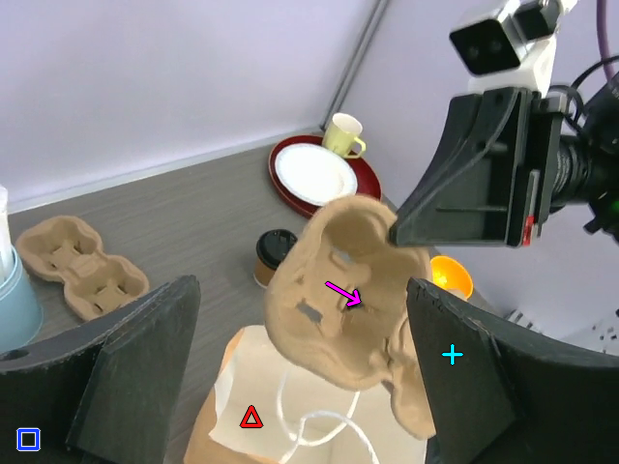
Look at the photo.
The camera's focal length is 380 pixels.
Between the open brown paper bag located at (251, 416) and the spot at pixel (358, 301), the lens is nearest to the spot at pixel (358, 301).
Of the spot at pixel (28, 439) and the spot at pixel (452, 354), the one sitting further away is the spot at pixel (452, 354).
